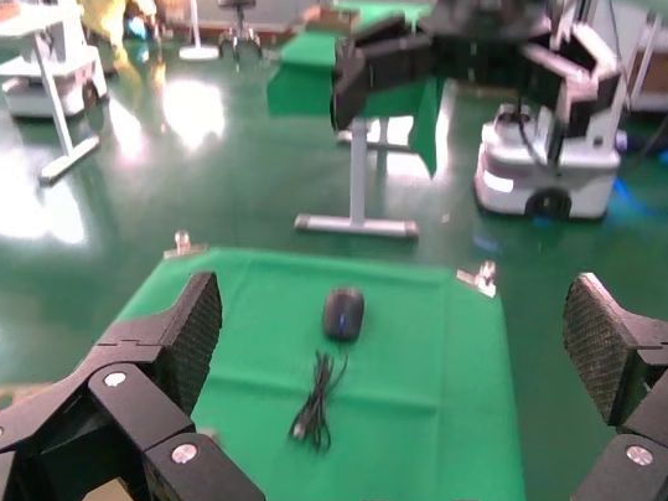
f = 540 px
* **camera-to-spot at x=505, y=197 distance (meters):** 2.36
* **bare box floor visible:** no
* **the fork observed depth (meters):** fork not found
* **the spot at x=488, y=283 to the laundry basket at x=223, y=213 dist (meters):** not in view
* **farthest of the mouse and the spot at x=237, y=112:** spot at x=237, y=112
